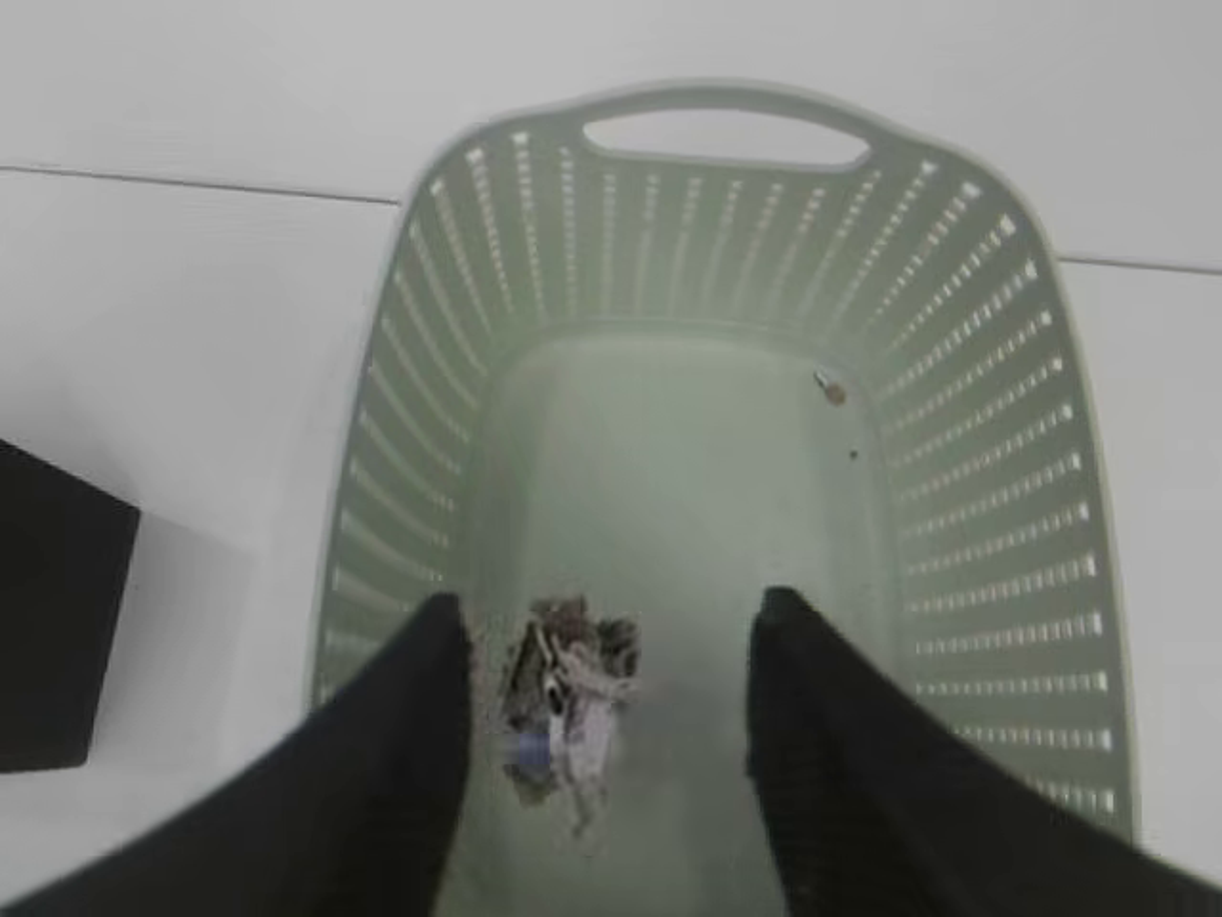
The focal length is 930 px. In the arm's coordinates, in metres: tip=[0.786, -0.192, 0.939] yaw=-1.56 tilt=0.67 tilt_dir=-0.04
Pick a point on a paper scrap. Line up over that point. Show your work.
Paper scrap: pixel (566, 707)
Going straight down, the gripper lands at: (578, 641)
Error right in the image ≈ -0.003 m
Error up in the image ≈ -0.018 m
Image right, in the arm's axes = (cos(yaw), sin(yaw)) = (cos(-1.56), sin(-1.56)) = (0.011, -1.000)
Image up, in the arm's axes = (-sin(yaw), cos(yaw)) = (1.000, 0.011)
Move = error right · image right + error up · image up = -0.003 · (0.011, -1.000) + (-0.018) · (1.000, 0.011) = (-0.018, 0.003) m
Target = tip + move = (0.786, -0.192) + (-0.018, 0.003) = (0.768, -0.189) m
Length of the move = √((-0.018)² + 0.003²) = 0.018 m
Lined up before moving (within 0.02 m)? 0.018 < 0.02, so yes
